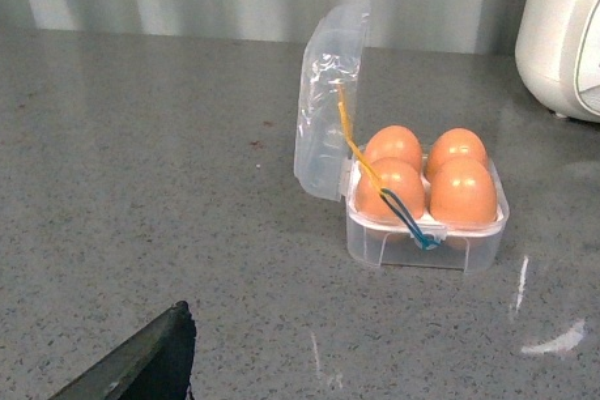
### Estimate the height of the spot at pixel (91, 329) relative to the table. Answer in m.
0.000

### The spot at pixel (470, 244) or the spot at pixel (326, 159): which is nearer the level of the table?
spot at pixel (470, 244)

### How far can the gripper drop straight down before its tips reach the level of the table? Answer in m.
0.131

